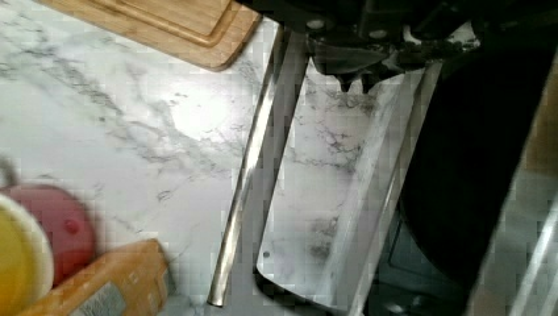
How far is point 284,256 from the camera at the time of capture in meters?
0.366

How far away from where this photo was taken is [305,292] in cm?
36.7

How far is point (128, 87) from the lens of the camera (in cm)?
35.1

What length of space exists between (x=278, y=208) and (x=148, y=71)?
0.539 ft

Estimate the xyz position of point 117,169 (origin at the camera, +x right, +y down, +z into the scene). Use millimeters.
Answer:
(-146, 13, 355)

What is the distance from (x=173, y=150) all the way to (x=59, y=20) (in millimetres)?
144

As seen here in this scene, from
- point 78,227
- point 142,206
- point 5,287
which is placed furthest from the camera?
point 142,206

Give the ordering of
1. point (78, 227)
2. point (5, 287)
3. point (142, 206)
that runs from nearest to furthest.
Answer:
point (5, 287)
point (78, 227)
point (142, 206)

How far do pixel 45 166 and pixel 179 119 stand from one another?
12.3cm

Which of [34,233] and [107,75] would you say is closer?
[34,233]

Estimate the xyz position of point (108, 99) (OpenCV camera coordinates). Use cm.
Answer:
(-15.2, -4.7, 35.1)

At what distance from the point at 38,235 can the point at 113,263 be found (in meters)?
0.053

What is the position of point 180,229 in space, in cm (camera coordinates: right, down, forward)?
(-9.3, 6.8, 36.1)

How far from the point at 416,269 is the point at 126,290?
0.716 ft

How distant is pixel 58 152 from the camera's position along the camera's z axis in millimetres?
352

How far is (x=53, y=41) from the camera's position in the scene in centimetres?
34.5

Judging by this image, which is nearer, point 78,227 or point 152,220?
point 78,227

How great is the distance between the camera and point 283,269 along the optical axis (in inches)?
14.43

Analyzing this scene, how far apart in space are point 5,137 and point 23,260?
0.138 m

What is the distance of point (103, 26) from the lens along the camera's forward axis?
32.9 cm

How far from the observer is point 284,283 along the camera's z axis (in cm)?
36.6

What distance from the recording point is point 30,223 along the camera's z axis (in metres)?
0.275
